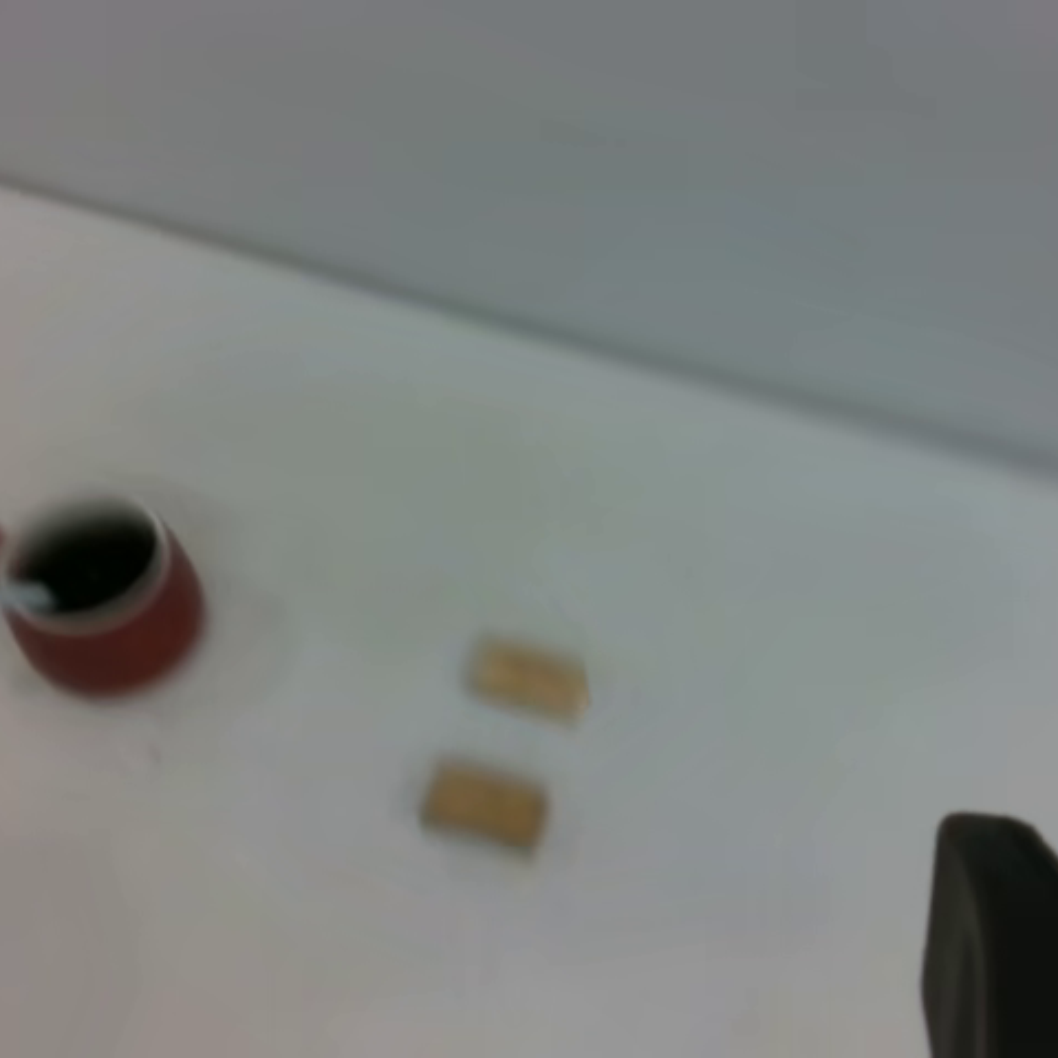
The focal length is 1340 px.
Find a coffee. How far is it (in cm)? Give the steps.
Position in the image: (95, 556)
Endpoints: (43, 585), (153, 530)
Apparent size = √((153 - 43)² + (585 - 530)²) = 123 px
Actual size ≈ 6.4 cm
Depth = focal length × actual size / apparent size = 1340 × 6.4 / 123 = 69.7 cm
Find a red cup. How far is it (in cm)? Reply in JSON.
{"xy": [111, 649], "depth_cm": 67.7}
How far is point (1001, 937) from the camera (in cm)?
9.8
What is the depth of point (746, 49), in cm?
63.7
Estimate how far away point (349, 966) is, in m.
0.666
